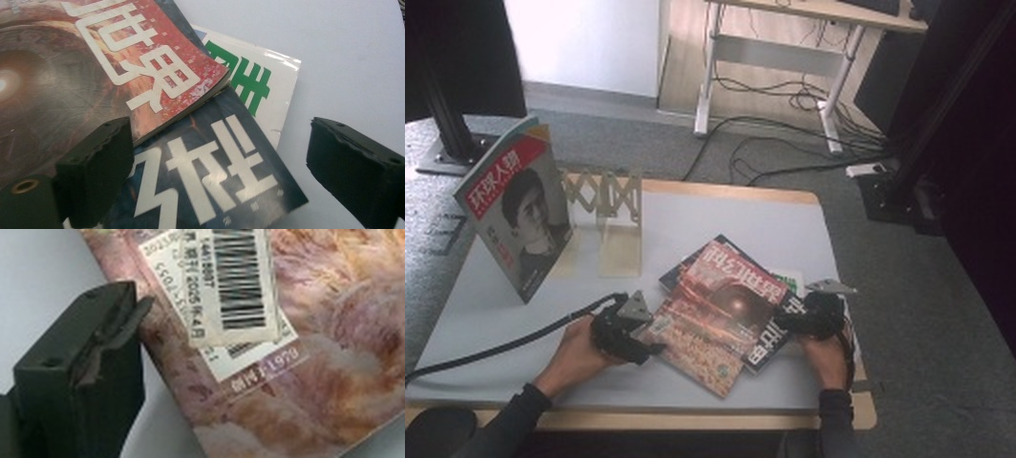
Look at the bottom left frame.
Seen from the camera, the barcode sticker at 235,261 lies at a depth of 4.1 in.
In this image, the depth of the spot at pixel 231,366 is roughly 3.8 in.
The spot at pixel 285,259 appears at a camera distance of 4.1 in.
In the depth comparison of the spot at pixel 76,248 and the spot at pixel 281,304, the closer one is the spot at pixel 281,304.
